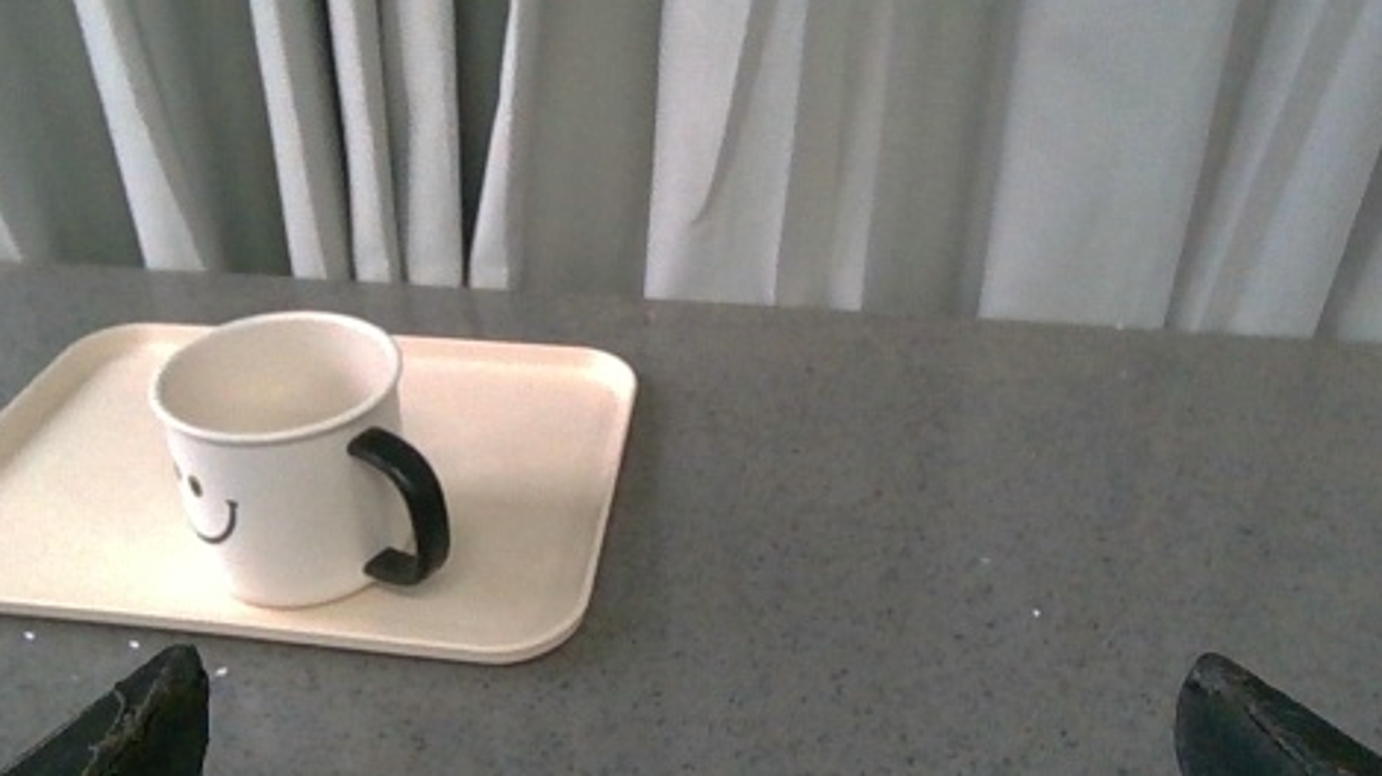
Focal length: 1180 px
What's the actual width across the mug?
A) 14.8 centimetres B) 26.6 centimetres C) 8.2 centimetres D) 48.0 centimetres
C
how long is the thing, the mug
A) 6.5 centimetres B) 42.4 centimetres C) 12.1 centimetres D) 22.6 centimetres
C
